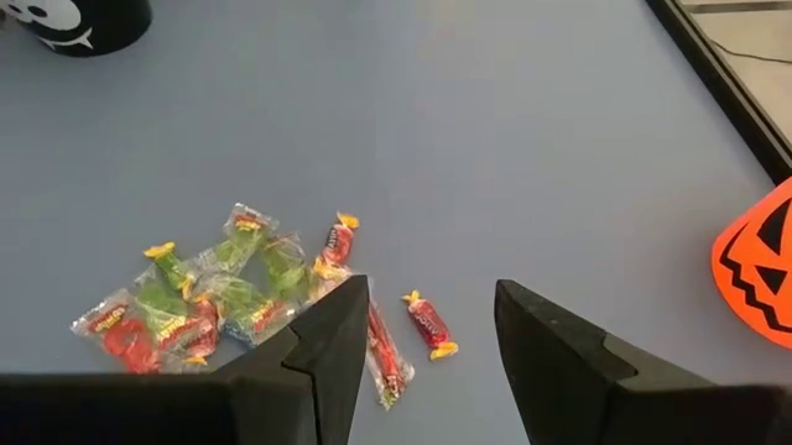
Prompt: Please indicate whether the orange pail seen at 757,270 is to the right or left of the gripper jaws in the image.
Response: Right.

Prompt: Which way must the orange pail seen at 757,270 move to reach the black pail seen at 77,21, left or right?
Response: Left.

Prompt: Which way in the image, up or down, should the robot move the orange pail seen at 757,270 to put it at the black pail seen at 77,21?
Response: Up.

